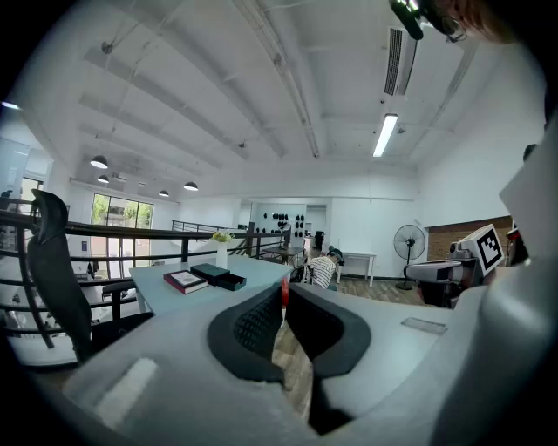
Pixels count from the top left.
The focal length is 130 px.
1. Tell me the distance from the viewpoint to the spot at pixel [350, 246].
The camera sees the spot at pixel [350, 246] at a depth of 3.23 m.
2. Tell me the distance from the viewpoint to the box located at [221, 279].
The camera sees the box located at [221, 279] at a depth of 0.77 m.
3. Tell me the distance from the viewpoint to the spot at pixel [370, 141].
The camera sees the spot at pixel [370, 141] at a depth of 2.68 m.
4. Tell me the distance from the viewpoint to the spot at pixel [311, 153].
The camera sees the spot at pixel [311, 153] at a depth of 3.63 m.
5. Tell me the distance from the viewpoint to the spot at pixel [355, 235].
The camera sees the spot at pixel [355, 235] at a depth of 3.20 m.
